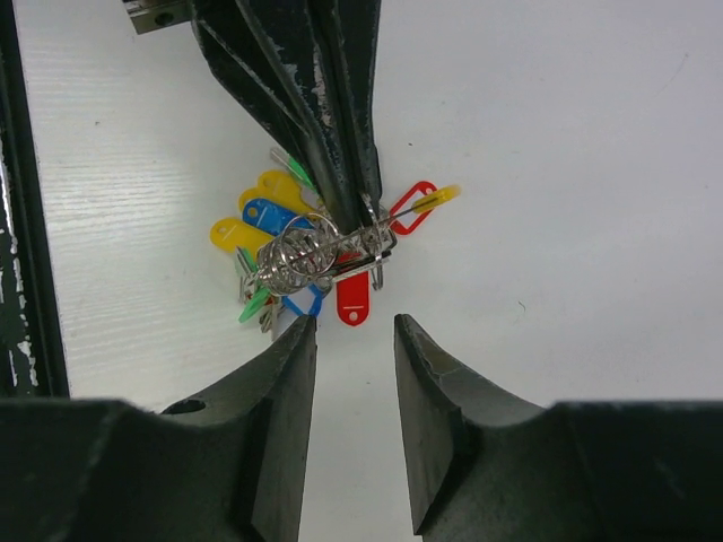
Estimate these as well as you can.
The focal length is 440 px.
From the fingertips, the distance to the blue tag located at x=264, y=215 comes to 14.4 cm.
The left/right gap between the gripper fingers and the yellow tag located at x=232, y=232 measures 7.6 cm to the left.
The gap between the jaw tips and the red tag located at x=398, y=228 is about 17.1 cm.
